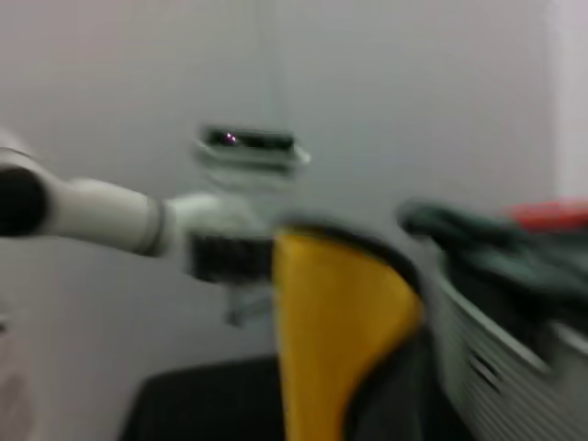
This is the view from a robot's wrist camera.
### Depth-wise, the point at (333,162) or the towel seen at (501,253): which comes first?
The towel seen at (501,253).

